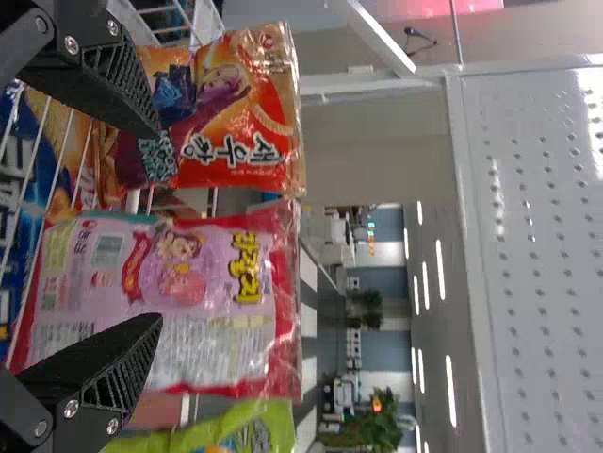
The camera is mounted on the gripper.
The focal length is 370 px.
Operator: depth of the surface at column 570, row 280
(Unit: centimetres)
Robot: Looks like 30.8 cm.
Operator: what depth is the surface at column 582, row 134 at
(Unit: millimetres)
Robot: The camera is 343 mm from the surface at column 582, row 134.
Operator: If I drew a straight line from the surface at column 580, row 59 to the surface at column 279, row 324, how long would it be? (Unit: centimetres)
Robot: Best guess: 39.1 cm.
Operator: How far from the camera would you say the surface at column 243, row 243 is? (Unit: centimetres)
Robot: Close to 31.3 cm.
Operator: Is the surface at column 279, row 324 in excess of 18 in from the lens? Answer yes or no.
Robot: no
